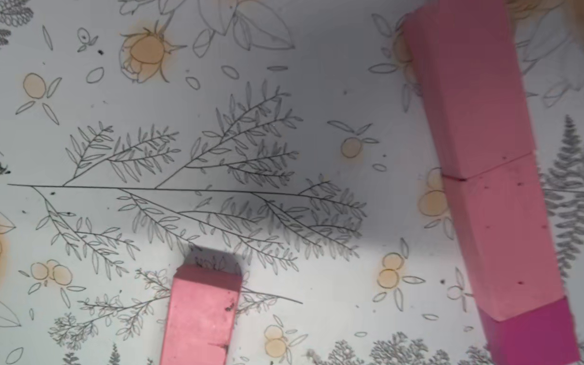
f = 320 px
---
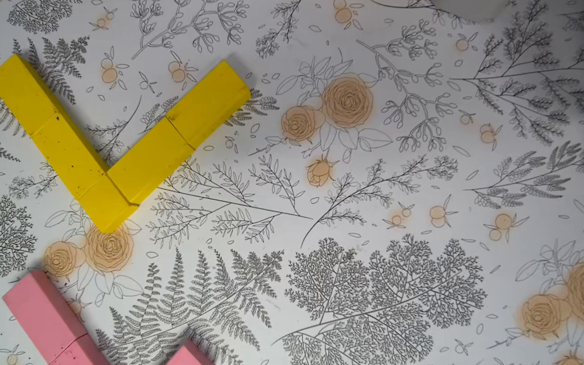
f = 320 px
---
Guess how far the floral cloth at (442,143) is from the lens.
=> The floral cloth at (442,143) appears at a camera distance of 261 millimeters.
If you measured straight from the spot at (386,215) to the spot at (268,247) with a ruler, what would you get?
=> The spot at (386,215) and the spot at (268,247) are 93 millimeters apart.
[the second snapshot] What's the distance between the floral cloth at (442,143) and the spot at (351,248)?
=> The distance from the floral cloth at (442,143) to the spot at (351,248) is 103 millimeters.
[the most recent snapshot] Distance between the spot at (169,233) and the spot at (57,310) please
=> From the spot at (169,233) to the spot at (57,310) it is 98 millimeters.
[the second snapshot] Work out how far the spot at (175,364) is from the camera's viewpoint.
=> The spot at (175,364) is at a depth of 216 millimeters.
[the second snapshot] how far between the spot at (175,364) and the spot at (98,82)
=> The straight-line distance between the spot at (175,364) and the spot at (98,82) is 219 millimeters.
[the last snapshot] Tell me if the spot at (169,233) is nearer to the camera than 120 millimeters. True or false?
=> False.
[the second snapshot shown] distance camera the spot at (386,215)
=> The estimated depth of the spot at (386,215) from the camera is 252 millimeters.
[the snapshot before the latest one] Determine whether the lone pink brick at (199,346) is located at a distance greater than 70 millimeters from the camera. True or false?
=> True.
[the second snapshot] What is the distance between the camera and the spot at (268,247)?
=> The spot at (268,247) has a depth from the camera of 245 millimeters.
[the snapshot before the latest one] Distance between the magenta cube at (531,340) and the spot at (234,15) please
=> Taking depth into account, the magenta cube at (531,340) and the spot at (234,15) are 175 millimeters apart.
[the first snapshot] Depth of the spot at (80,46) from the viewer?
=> The depth of the spot at (80,46) is 124 millimeters.
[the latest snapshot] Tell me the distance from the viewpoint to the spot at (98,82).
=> In camera coordinates, the spot at (98,82) has a depth of 259 millimeters.
